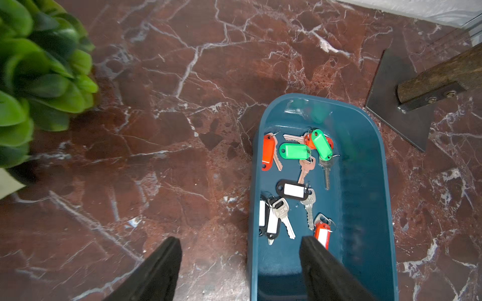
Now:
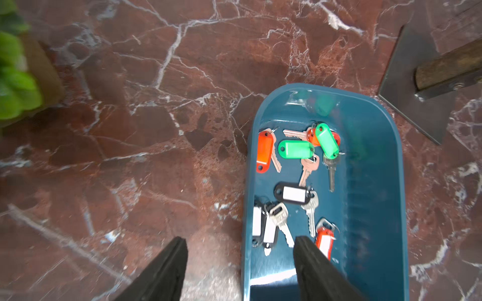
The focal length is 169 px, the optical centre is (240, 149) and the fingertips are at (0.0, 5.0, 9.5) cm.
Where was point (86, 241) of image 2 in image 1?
[112, 225]
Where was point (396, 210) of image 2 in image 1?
[383, 207]
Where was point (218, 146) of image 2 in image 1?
[227, 146]
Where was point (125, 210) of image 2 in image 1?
[146, 199]
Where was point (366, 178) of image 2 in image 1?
[357, 178]
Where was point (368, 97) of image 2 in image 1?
[356, 107]
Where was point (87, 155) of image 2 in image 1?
[117, 151]
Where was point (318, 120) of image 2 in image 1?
[314, 126]
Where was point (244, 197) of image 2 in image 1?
[250, 191]
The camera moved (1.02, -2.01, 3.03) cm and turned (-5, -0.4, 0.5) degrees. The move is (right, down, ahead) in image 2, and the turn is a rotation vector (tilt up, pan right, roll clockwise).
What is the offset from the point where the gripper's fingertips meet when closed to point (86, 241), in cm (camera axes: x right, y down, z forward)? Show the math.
In image 1: (112, 225)
Lens distortion: small
Corrected for the turn = (112, 225) rotated by (5, 0.4, -0.5) degrees = (119, 209)
Shift in x = 119 - 86 = 33 px
Pixels from centre = 119 - 240 = -121 px
Depth = (focal length * move right - pixels from centre * move ahead) / shift = (169 * 1.02 - (-121) * 3.03) / 33 = (172.38 - (-366.63)) / 33 = 539.01 / 33 = 16.3 cm
Right of the camera: about -14.9 cm
Down from the camera: about 8.3 cm
From the fingertips = (right, down, depth) - fingertips = (-14.9, 8.3, 16.3) - (0.0, 5.0, 9.5) = (-14.9, 3.3, 6.8) cm
Between the fingers? no
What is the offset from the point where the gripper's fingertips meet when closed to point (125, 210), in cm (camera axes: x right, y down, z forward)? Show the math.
In image 1: (146, 199)
Lens distortion: small
Corrected for the turn = (146, 199) rotated by (5, 0.4, -0.5) degrees = (150, 184)
Shift in y = 184 - 210 = -26 px
Pixels from centre = 184 - 149 = 35 px
Depth = (focal length * move down - pixels from centre * move ahead) / shift = (169 * (-2.01) - 35 * 3.03) / (-26) = (-339.69 - 106.05) / (-26) = -445.74 / (-26) = 17.1 cm
Right of the camera: about -11.6 cm
Down from the camera: about 5.8 cm
From the fingertips = (right, down, depth) - fingertips = (-11.6, 5.8, 17.1) - (0.0, 5.0, 9.5) = (-11.6, 0.8, 7.6) cm
Between the fingers? no
